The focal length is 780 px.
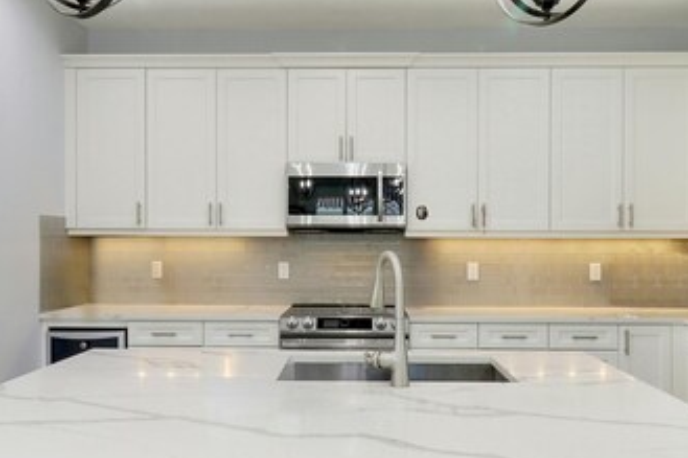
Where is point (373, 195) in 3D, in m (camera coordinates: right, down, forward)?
(0.17, -0.19, 4.63)

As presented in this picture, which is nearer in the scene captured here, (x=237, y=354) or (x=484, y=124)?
(x=237, y=354)

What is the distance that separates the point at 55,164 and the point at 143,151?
514mm

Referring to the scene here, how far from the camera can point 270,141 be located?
4721mm

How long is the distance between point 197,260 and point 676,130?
9.98 ft

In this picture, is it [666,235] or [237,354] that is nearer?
[237,354]

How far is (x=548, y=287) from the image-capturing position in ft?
16.4

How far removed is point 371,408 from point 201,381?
0.56 m

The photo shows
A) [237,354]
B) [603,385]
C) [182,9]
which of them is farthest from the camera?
[182,9]

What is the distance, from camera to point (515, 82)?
15.5 feet

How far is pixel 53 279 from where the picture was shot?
4.50m

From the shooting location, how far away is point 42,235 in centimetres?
440

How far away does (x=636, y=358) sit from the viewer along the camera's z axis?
4.36 m

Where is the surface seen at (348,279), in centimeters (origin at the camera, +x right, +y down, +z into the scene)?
(3, 33, 500)

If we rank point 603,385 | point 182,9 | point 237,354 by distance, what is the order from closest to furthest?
point 603,385, point 237,354, point 182,9

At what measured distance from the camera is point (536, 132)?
15.4 ft

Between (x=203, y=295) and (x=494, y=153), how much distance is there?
2.04 metres

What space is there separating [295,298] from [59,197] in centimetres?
157

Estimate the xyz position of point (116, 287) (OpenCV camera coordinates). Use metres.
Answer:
(-1.49, 0.39, 5.06)

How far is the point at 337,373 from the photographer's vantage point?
112 inches

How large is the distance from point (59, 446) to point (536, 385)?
1265mm

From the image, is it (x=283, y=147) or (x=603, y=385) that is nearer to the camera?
(x=603, y=385)

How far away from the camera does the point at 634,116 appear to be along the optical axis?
15.4 feet
